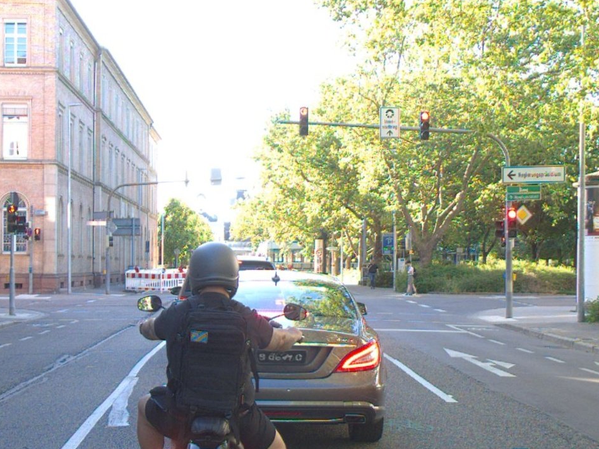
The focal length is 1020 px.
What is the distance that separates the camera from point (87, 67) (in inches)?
2286

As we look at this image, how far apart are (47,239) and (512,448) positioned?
41366 millimetres

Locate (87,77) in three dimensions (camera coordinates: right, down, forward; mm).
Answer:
(-12059, -7974, 57748)

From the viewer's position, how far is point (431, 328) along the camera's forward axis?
25.0 m

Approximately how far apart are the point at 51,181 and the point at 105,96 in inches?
645

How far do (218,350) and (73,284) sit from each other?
1950 inches

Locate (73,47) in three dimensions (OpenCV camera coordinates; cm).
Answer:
(-1187, -886, 5346)

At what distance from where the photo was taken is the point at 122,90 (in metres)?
71.1

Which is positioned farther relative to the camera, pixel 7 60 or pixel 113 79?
pixel 113 79

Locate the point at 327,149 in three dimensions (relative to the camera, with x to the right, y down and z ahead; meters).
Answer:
(1.98, -4.97, 71.61)

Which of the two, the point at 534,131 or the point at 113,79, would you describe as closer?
the point at 534,131

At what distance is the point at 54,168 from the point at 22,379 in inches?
1390

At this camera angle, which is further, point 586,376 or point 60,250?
point 60,250

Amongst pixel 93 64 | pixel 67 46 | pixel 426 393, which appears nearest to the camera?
pixel 426 393

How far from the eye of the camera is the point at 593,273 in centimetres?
3252

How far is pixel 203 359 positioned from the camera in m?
4.74

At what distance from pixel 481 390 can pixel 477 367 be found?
10.0ft

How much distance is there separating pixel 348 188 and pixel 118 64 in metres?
17.6

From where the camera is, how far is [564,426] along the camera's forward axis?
9963mm

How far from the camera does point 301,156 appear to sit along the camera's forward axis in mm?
75751

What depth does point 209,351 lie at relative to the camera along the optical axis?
4.76 meters

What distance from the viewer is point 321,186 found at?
70684 mm

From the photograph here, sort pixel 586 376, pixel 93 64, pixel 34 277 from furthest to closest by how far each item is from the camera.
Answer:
pixel 93 64 → pixel 34 277 → pixel 586 376
